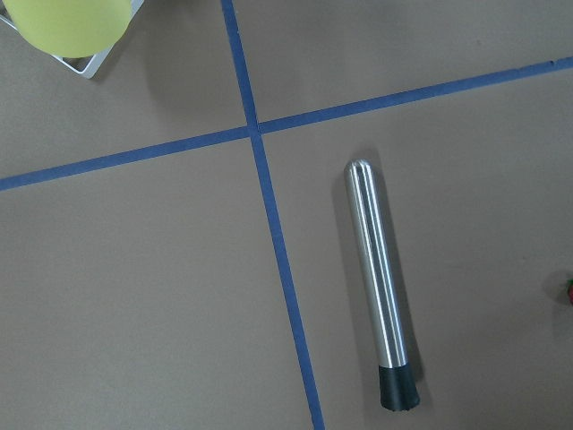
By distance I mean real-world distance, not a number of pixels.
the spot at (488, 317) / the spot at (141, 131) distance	0.342 m
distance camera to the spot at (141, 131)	0.356 m
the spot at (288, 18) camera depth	0.356 m
